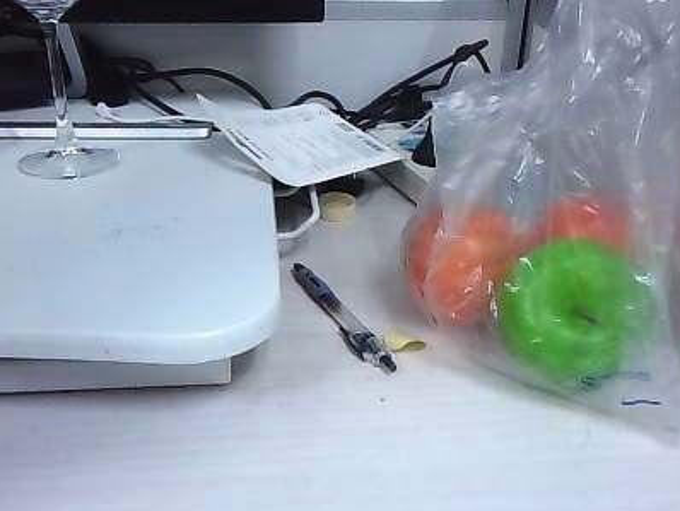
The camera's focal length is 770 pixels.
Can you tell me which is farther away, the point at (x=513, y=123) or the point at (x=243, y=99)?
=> point at (x=243, y=99)
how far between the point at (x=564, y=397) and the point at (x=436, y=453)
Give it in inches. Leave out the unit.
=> 3.5
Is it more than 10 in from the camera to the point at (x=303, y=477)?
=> Yes.
